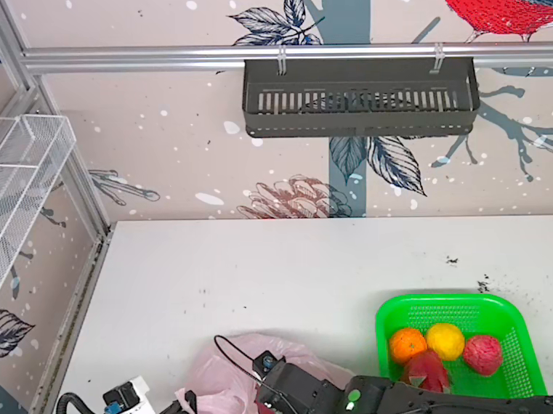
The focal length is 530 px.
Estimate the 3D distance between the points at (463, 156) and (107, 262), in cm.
83.4
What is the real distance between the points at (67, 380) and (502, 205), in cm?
102.1
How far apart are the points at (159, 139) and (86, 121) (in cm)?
14.8
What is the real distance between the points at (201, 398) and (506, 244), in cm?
79.5
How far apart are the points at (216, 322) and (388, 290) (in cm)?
36.0
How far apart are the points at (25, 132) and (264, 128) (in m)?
0.42
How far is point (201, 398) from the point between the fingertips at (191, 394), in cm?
1.7
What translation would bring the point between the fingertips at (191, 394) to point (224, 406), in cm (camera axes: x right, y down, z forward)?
4.7, 2.0, 0.8
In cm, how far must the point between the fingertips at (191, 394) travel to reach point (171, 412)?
7.7
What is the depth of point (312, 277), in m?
1.15
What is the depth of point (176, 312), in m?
1.10
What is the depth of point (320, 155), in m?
1.17
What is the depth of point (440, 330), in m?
0.97
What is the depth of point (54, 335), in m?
1.11
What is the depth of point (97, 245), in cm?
128.2
